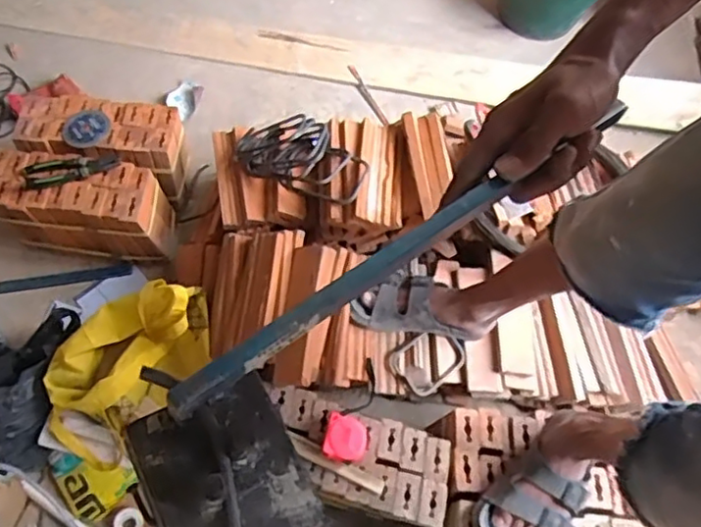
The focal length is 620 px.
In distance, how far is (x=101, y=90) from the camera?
1.540 meters

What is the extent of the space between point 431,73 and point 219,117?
59.5cm

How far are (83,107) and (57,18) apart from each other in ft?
1.812

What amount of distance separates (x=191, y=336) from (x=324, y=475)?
1.129 ft

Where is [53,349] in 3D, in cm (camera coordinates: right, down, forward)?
(-56.8, 16.6, 115.4)

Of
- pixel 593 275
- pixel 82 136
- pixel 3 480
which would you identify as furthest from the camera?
pixel 82 136

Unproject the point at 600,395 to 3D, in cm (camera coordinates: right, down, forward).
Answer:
(44.2, 22.9, 124.0)

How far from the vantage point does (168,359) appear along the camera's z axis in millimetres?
1184

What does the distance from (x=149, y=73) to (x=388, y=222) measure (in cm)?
85.8

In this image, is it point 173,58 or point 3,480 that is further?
point 173,58

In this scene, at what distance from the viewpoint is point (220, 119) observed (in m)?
1.538

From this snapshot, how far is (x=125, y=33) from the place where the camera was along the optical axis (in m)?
1.625

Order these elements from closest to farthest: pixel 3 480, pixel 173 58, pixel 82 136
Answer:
pixel 3 480 → pixel 82 136 → pixel 173 58

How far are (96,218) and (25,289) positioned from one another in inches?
11.19

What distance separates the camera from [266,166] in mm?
1178

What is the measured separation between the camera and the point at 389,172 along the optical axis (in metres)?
1.162

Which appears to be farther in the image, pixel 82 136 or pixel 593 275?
pixel 82 136

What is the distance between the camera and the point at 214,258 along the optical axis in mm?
1213

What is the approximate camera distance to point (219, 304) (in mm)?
1128

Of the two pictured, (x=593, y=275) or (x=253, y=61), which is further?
(x=253, y=61)

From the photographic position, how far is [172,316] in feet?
3.708

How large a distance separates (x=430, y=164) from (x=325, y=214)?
21.4 cm

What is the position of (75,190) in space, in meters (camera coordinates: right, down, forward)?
(-0.543, -0.142, 1.167)
